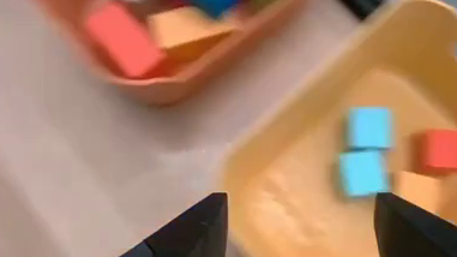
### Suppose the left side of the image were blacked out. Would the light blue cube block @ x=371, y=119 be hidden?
no

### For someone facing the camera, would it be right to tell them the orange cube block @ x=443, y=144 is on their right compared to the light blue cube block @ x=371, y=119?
no

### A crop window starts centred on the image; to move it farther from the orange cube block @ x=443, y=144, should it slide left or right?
left

